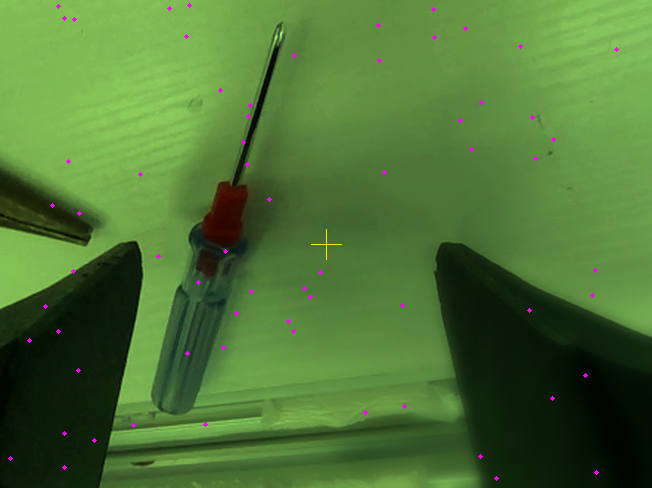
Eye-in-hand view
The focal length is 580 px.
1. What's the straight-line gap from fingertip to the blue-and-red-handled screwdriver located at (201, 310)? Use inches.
1.2
